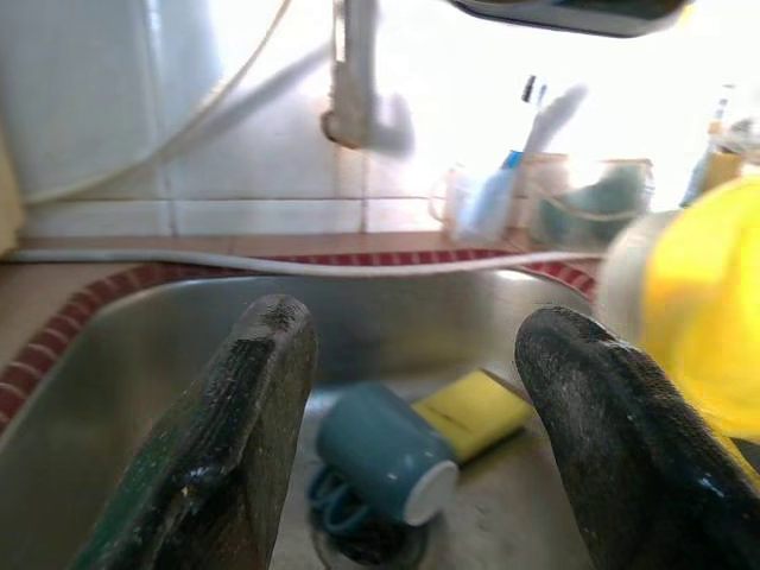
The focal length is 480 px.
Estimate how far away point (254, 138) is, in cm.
44.6
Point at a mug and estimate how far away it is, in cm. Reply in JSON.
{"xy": [392, 468], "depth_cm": 34.5}
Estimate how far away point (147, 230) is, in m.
0.46
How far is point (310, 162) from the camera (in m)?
0.47
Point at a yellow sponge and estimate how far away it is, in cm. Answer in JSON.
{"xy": [473, 412], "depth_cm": 44.3}
